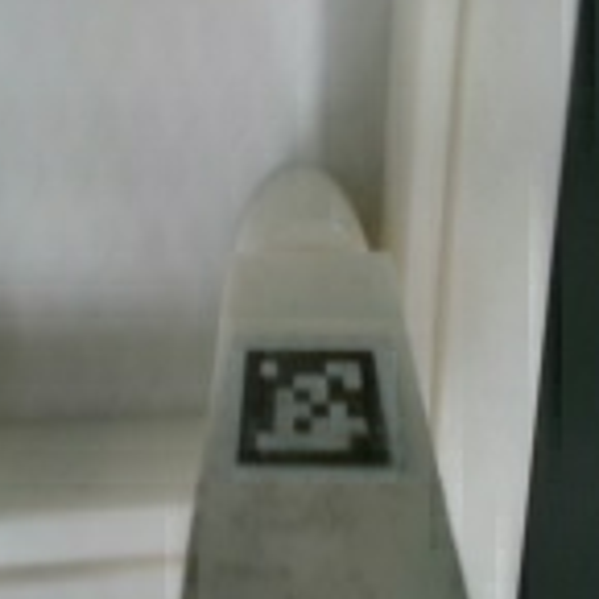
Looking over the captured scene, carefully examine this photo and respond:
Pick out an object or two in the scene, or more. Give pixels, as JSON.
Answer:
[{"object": "leg", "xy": [316, 468]}]

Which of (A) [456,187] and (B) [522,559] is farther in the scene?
(B) [522,559]

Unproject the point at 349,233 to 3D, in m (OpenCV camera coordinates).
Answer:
(0.010, -0.008, 0.136)

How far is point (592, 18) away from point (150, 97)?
10.1 centimetres

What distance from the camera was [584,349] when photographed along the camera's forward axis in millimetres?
170

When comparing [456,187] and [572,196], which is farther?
[572,196]

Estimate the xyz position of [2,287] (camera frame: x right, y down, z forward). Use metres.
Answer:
(-0.069, -0.002, 0.150)

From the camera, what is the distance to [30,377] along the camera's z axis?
155mm

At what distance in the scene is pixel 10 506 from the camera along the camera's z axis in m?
0.137

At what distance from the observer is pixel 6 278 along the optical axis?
0.492 feet

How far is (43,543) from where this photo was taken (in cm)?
13.6

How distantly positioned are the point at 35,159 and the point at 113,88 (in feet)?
0.066

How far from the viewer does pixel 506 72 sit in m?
0.126

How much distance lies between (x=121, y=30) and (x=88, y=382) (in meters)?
0.048

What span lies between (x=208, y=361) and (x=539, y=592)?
0.100 metres

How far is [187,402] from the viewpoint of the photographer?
0.160 metres

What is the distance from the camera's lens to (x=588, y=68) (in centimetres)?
15.6
